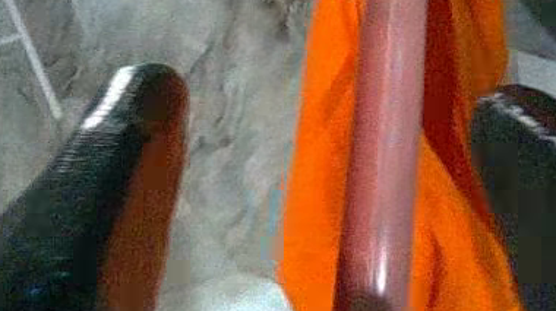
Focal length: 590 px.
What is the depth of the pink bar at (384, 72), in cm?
9.8
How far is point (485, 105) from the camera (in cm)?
10.2
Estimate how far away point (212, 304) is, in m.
0.905
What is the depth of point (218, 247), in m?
0.967
